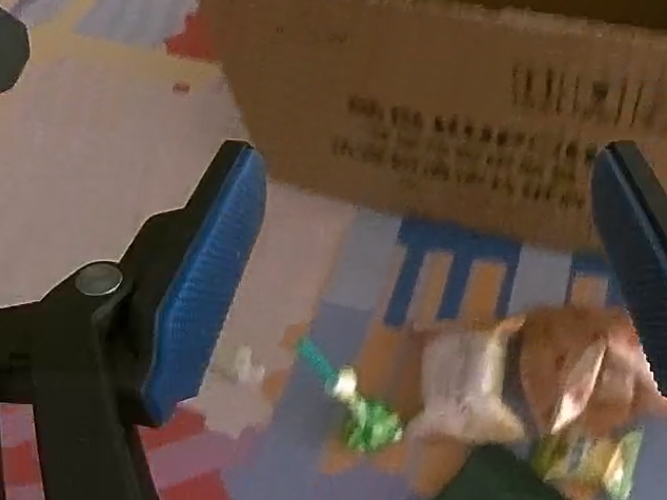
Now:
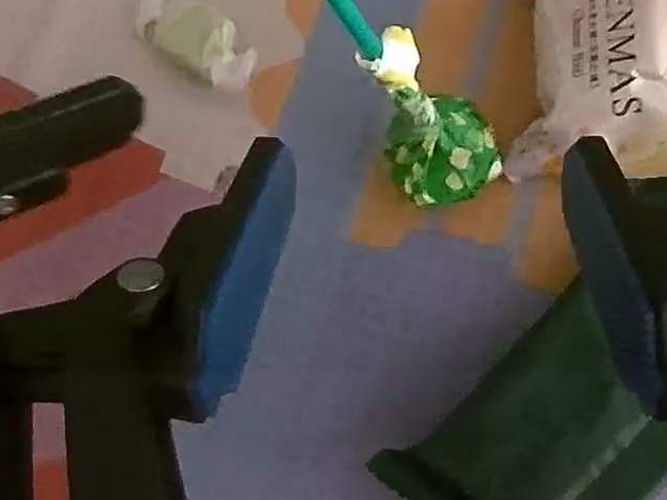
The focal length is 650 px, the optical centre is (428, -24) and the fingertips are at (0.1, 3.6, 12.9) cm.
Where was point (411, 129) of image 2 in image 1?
[353, 414]
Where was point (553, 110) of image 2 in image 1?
[426, 409]
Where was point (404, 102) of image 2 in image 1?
[348, 403]
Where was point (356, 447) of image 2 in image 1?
out of view
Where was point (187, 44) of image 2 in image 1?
[225, 360]
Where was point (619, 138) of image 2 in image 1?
[460, 425]
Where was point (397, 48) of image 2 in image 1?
[344, 380]
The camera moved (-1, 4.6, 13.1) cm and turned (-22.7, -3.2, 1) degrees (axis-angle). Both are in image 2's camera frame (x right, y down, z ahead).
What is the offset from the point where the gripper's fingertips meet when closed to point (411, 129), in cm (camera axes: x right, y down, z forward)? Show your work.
In image 1: (353, 414)
Lens distortion: too large to triangulate
Depth ≈ 13.1 cm
Right of the camera = (x - centre x) * depth / focal length = (411 - 428) * 13.1 / 650 = -0.3 cm
Down from the camera = (y - centre y) * depth / focal length = (129 - (-24)) * 13.1 / 650 = 3.1 cm
Offset = (right, down, depth) - fingertips = (-0.3, 3.1, 13.1) - (0.1, 3.6, 12.9) = (-0.4, -0.5, 0.2) cm
Between the fingers? yes
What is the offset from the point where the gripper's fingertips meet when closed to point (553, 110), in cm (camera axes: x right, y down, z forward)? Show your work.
In image 1: (426, 409)
Lens distortion: significant, but it mostly cancels in the depth
Corrected for the turn = (426, 409) rotated by (22.7, 3.2, -1) degrees = (465, 102)
Disparity in x = 465 - 553 = -88 px
Pixels from centre = 465 - 428 = 37 px
Depth = (focal length * move right - pixels from centre * move ahead) / disparity = (650 * (-1) - 37 * 13.1) / (-88) = (-650 - 484.7) / (-88) = -1134.7 / (-88) = 12.9 cm
Right of the camera = (x - centre x) * depth / focal length = (553 - 428) * 12.9 / 650 = 2.5 cm
Down from the camera = (y - centre y) * depth / focal length = (110 - (-24)) * 12.9 / 650 = 2.7 cm
Offset = (right, down, depth) - fingertips = (2.5, 2.7, 12.9) - (0.1, 3.6, 12.9) = (2.4, -0.9, 0.0) cm
Between the fingers? maybe
